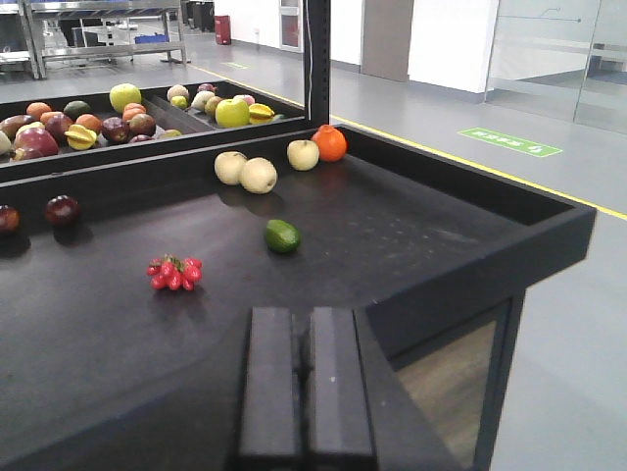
- hey which is further back, the point at [64, 422] or the point at [373, 399]
- the point at [64, 422]
- For the point at [551, 396] and the point at [139, 173], whose distance to the camera is larger?
- the point at [551, 396]
- Between the point at [246, 162] and the point at [337, 236], what's closest to the camera?
- the point at [337, 236]
- Could you work out the distance between the point at [61, 167] and the point at [246, 162]? Answer in centimetres. A rough figure will do. Don't use digits.
- forty-three centimetres
- Estimate how far from the lens the point at [61, 167] is. Answer in centimetres. A rough figure will do. Don't use digits.
- one hundred twelve centimetres
